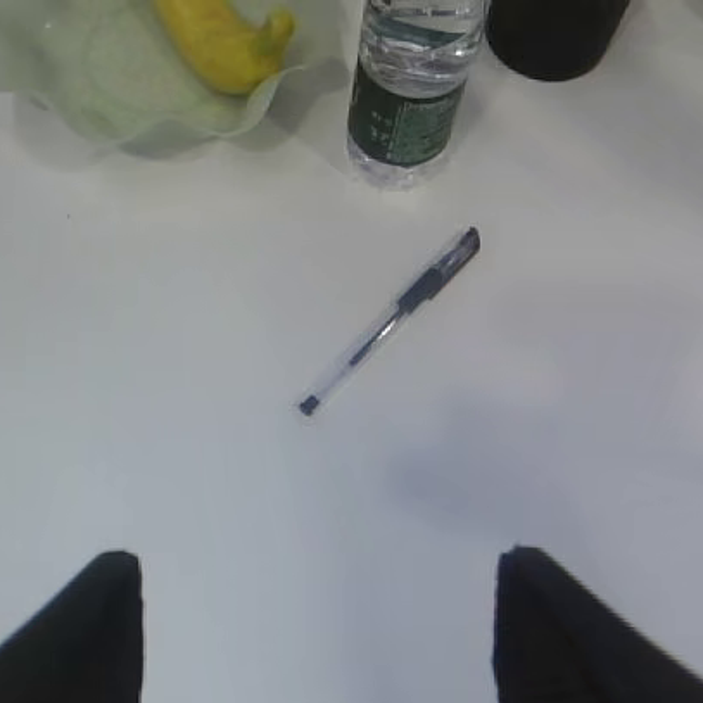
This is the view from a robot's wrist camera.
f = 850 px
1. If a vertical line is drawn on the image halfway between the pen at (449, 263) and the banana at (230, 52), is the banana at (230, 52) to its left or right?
left
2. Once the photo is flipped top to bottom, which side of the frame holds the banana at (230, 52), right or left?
left
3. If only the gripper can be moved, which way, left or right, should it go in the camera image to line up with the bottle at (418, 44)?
right
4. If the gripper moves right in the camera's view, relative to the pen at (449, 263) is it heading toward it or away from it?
toward it
